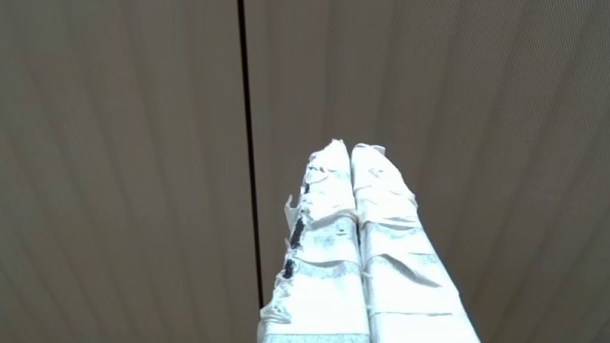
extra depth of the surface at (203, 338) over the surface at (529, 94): 10.3 inches
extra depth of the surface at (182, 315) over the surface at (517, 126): 8.2 inches
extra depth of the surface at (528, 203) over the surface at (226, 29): 3.8 inches
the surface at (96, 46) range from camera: 15.3 inches
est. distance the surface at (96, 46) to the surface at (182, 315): 14.4 inches
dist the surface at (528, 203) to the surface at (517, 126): 3.7 inches
